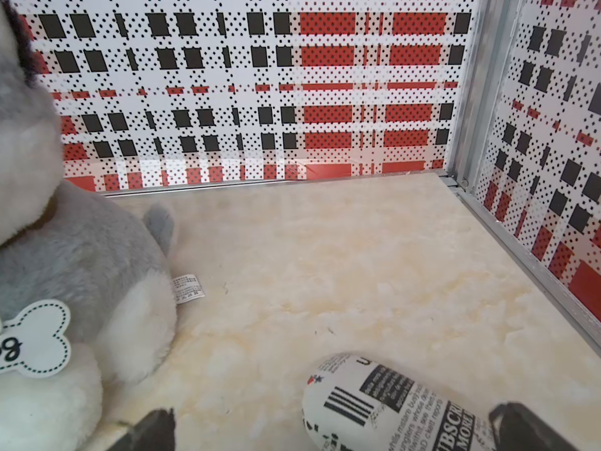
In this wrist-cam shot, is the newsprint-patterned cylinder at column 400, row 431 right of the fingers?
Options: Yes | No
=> Yes
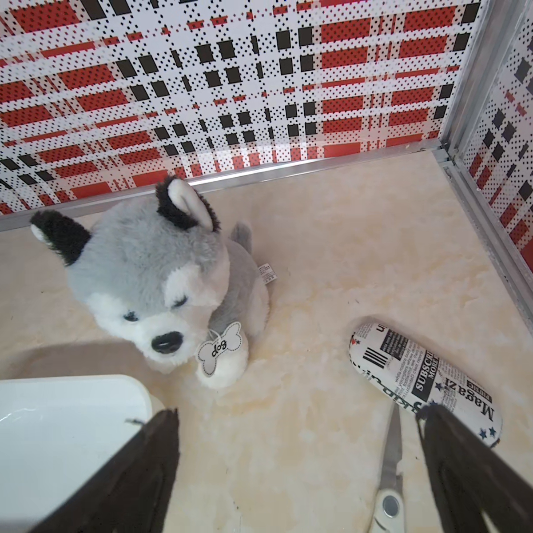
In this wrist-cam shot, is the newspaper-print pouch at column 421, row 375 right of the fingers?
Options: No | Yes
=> Yes
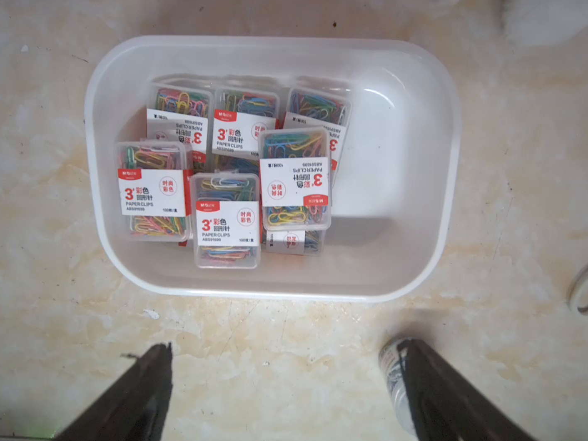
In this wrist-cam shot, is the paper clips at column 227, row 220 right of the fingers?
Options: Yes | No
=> No
